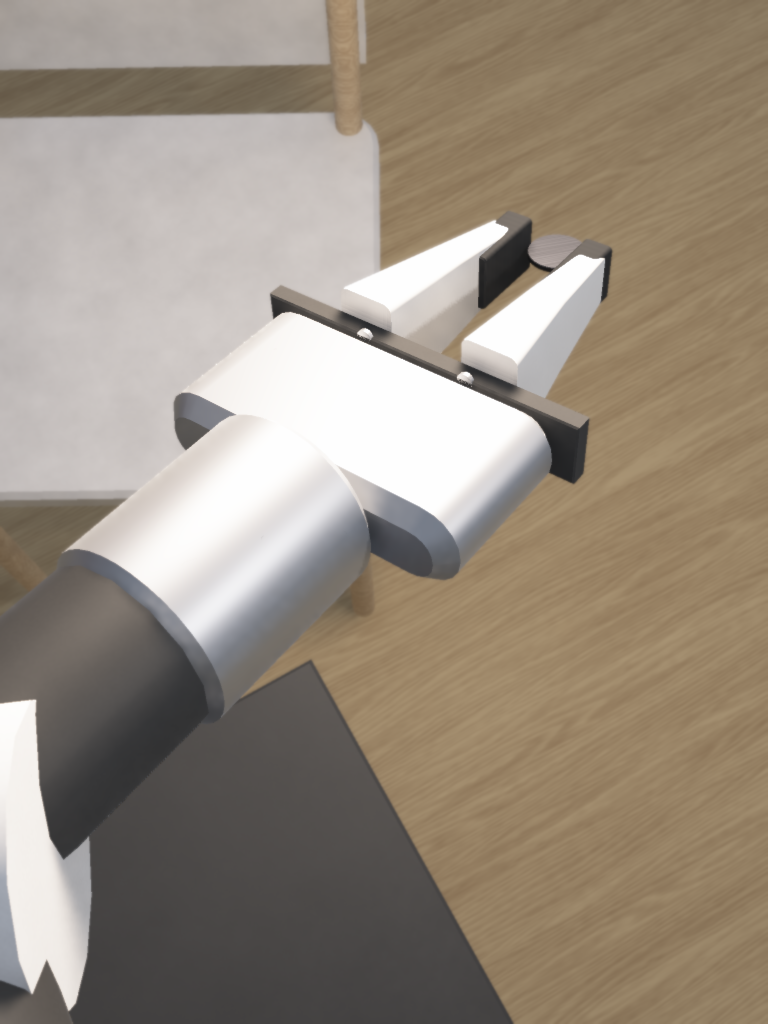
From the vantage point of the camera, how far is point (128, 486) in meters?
1.120

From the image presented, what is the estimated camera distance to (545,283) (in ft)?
1.163

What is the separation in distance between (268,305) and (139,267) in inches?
5.28

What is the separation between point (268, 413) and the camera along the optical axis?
1.053ft

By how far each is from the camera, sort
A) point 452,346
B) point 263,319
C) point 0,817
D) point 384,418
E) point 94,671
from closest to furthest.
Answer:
point 0,817, point 94,671, point 384,418, point 263,319, point 452,346

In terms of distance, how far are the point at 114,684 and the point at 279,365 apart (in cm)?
11.2

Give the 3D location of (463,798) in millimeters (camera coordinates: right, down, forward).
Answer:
(95, 343, 1473)

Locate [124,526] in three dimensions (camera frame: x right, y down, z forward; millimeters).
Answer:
(-58, 3, 277)

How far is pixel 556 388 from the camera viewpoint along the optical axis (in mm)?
1653

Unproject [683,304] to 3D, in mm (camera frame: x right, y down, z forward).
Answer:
(412, -286, 1693)

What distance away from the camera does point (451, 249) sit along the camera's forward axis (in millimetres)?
368

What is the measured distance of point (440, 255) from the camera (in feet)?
1.196

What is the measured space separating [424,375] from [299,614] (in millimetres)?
79

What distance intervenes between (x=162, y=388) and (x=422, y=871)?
2.186ft

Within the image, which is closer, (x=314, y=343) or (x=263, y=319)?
(x=314, y=343)

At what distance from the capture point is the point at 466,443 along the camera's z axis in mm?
310

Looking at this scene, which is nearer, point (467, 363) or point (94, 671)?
point (94, 671)

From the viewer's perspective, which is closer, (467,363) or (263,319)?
(467,363)

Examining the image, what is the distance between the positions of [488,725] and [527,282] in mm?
619

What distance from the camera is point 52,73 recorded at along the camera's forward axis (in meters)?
1.839

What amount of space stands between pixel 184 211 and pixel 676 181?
0.839 metres

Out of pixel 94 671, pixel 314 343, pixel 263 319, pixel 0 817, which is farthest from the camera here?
pixel 263 319

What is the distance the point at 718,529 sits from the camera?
158.3cm
